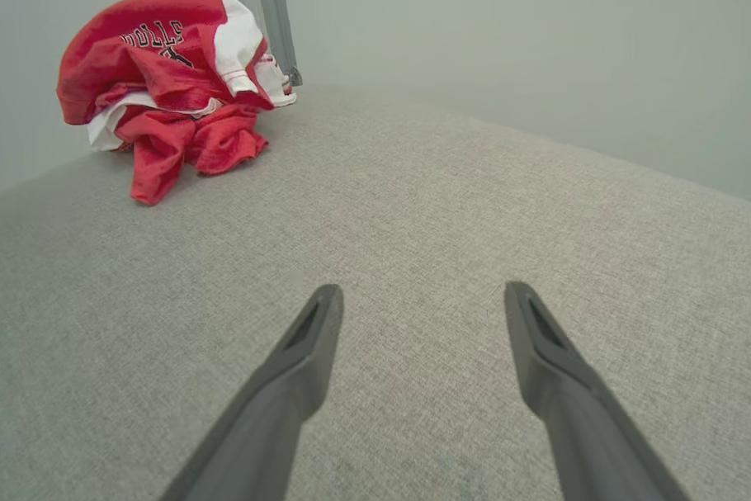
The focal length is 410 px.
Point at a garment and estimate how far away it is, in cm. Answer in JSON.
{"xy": [161, 66], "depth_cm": 30.9}
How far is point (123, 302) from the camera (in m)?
0.230
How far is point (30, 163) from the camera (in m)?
0.610
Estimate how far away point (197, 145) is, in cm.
32.3
